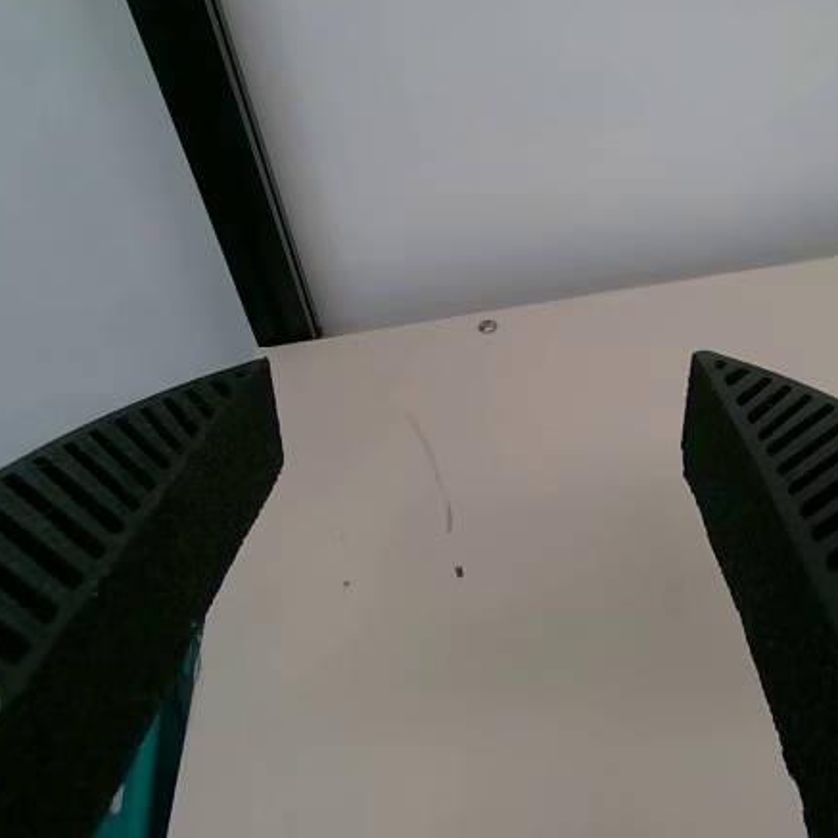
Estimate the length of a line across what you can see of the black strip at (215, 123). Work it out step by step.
Real size ≈ 4.6 cm
Opposite edges: (180, 137), (252, 110)
Apparent size = √((252 − 180)² + (137 − 110)²) = 77 px
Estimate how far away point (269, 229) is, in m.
0.496
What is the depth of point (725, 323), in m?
0.525
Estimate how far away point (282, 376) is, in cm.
51.4
